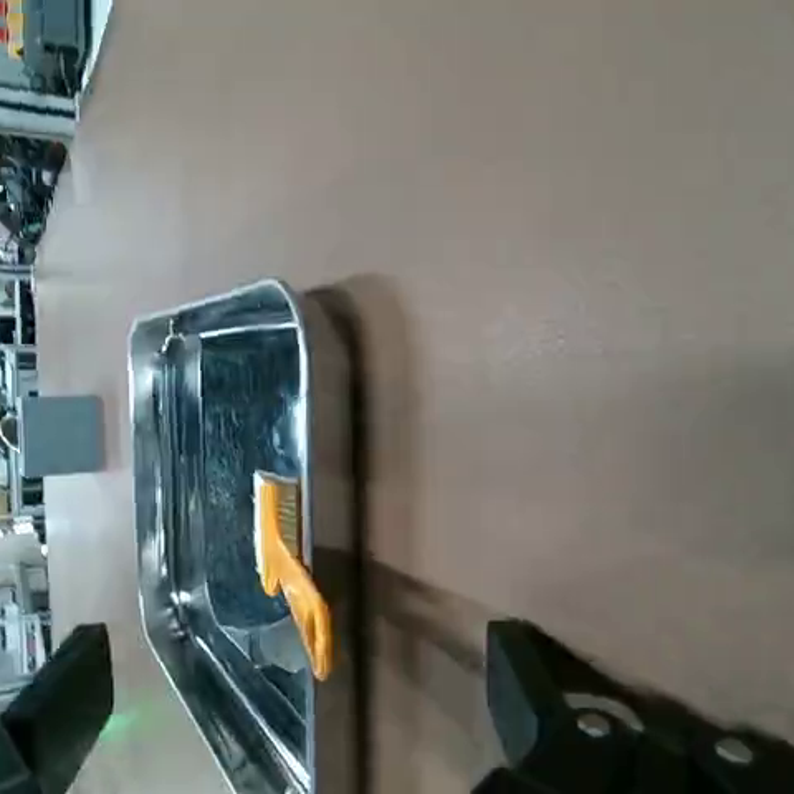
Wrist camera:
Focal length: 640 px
Compute the x-y correction (end-effector frame, no approach) needed to point the gripper at the orange-handled brush near column 288, row 573. Give it in mm. Roughly is fine. -> 7 millimeters left; 0 millimeters up
Horizontally speaking, is the metal tray near column 162, row 497 right of the tool tip? -> no
How far in front of the end effector tip, along its axis, is the metal tray near column 162, row 497, in mm? Roughly is fine. -> approx. 261 millimeters
Distance the end effector must still advance to draw level with the orange-handled brush near column 288, row 573, in mm? Roughly is fine. -> approx. 32 millimeters
